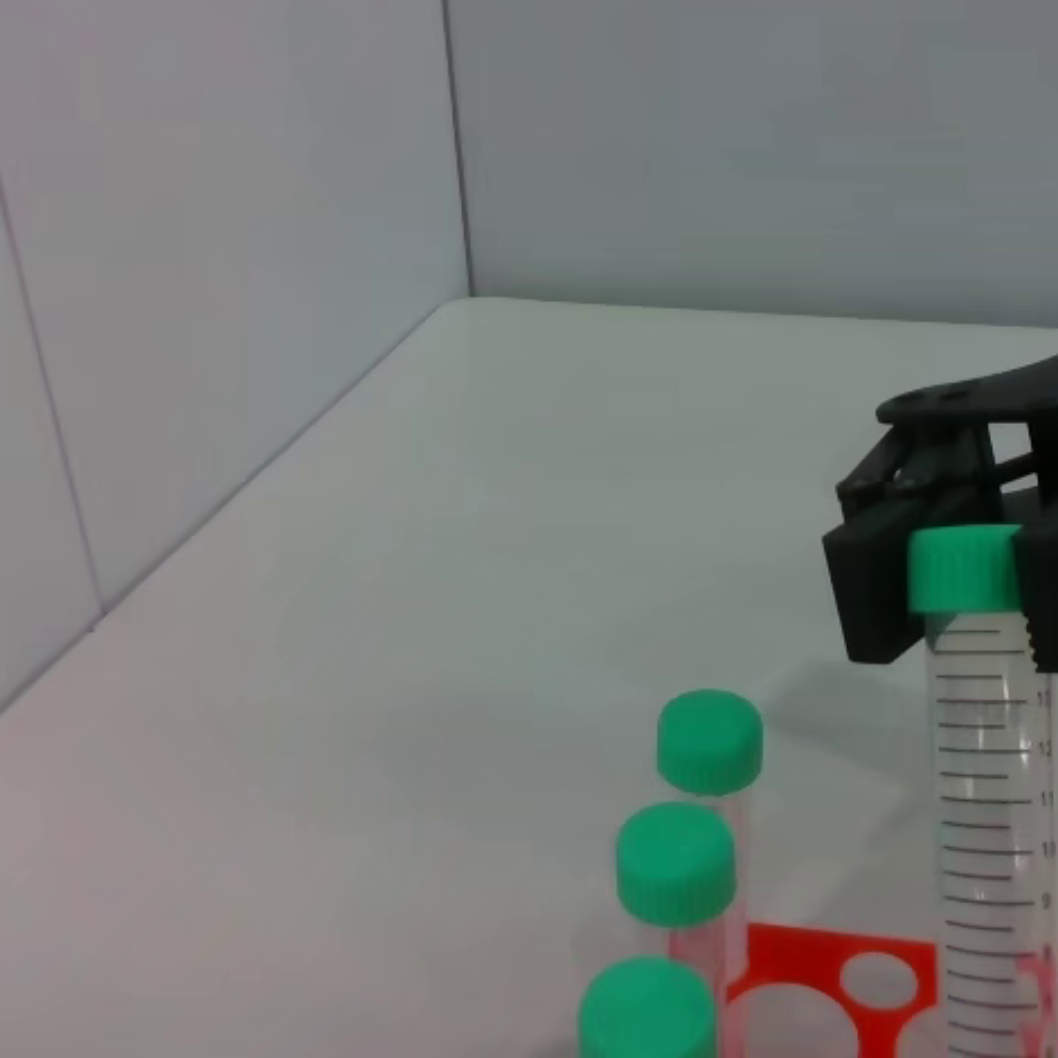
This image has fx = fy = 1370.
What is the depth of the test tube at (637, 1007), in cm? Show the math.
Actual size: about 2.0 cm
Endpoints: (579, 1007), (714, 1007)
Size in pixels = 714 - 579 = 135 px
Distance = focal length * actual size / size in pixels = 1370 * 2.0 / 135 = 20.3 cm
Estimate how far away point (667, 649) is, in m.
0.49
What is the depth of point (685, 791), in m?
0.27
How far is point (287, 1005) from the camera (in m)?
0.35
